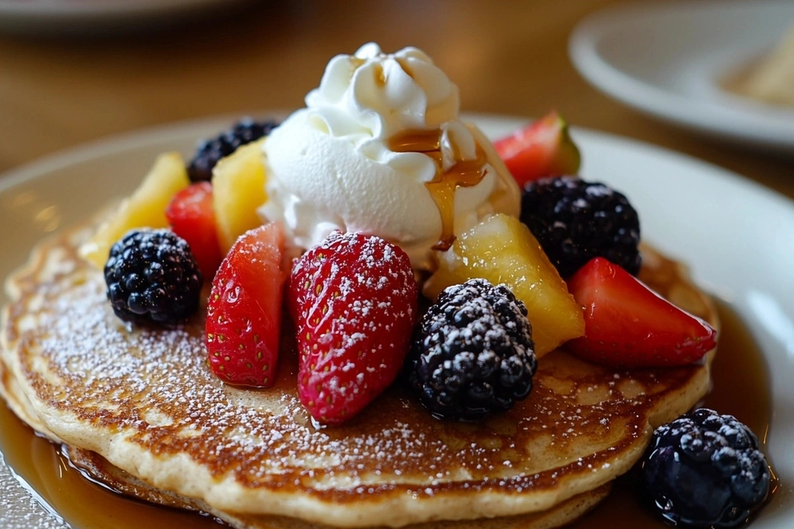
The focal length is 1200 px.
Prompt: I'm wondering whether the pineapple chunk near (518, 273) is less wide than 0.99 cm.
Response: no

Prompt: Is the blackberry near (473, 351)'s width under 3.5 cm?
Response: yes

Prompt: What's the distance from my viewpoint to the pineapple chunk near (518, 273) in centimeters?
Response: about 22.4 cm

